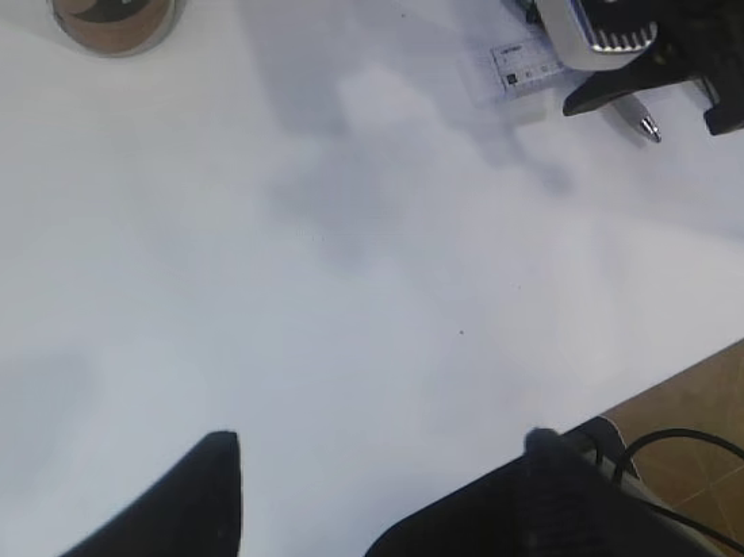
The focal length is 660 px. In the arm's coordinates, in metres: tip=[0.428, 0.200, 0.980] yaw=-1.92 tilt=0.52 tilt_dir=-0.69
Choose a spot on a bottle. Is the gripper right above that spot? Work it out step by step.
Bottle: pixel (115, 27)
Where the gripper would land: (294, 419)
Gap right in the image ≈ -0.084 m
Gap up in the image ≈ 0.173 m
Image right, in the arm's axes = (cos(yaw), sin(yaw)) = (cos(-1.92), sin(-1.92)) = (-0.342, -0.940)
Image up, in the arm's axes = (-sin(yaw), cos(yaw)) = (0.940, -0.342)
Move = gap right × image right + gap up × image up = -0.084 × (-0.342, -0.940) + 0.173 × (0.940, -0.342) = (0.191, 0.020) m
New position = tip + move = (0.428, 0.200) + (0.191, 0.020) = (0.619, 0.220) m
Length of the move = √(0.191² + 0.020²) = 0.192 m
Lined up (within 0.02 m)? 0.192 ≥ 0.02, so no
